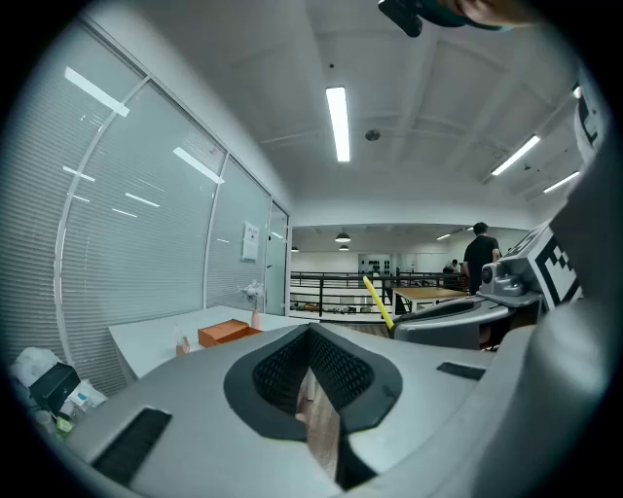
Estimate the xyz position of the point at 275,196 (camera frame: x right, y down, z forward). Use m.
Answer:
(-0.735, -1.051, 2.788)

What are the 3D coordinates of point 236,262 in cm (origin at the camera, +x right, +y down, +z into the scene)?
(-95.5, 15.9, 170.1)

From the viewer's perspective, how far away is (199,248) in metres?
1.155

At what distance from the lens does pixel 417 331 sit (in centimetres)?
9.5

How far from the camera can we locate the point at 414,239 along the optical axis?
14.946 ft

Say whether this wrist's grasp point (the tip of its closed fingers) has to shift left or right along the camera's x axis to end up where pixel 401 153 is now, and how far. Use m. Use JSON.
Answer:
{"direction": "right", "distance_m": 1.954}

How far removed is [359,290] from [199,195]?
13.414 feet

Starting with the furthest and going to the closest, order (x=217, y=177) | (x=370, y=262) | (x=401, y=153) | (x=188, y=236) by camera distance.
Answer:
1. (x=370, y=262)
2. (x=401, y=153)
3. (x=217, y=177)
4. (x=188, y=236)

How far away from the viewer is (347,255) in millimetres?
4817

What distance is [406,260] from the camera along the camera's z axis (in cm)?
451.5

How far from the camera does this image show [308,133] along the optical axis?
86.58 inches

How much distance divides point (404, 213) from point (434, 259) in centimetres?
265.6

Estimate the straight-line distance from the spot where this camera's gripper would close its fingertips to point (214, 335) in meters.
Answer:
0.786

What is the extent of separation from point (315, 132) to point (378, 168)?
1.951 m

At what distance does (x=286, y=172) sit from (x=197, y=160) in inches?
98.31

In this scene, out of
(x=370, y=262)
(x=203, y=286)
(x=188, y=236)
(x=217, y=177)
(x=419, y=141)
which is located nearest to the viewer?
(x=188, y=236)

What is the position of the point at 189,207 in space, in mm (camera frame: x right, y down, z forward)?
(-1080, -367, 1036)

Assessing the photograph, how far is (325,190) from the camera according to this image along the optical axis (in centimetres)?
367.4

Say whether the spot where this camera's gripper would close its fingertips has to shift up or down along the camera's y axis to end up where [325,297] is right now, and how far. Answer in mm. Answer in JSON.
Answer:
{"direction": "down", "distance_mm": 1300}

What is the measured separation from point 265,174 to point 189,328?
2448mm

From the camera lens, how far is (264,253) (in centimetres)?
240.1

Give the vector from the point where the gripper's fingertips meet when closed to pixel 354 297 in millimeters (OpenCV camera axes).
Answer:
(1180, 1302, 3849)

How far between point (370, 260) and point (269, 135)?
442.1cm

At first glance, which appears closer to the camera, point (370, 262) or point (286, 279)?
point (286, 279)

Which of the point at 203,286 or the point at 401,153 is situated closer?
the point at 203,286

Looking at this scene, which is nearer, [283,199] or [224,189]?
[224,189]

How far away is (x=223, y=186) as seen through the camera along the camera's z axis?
142.9 cm
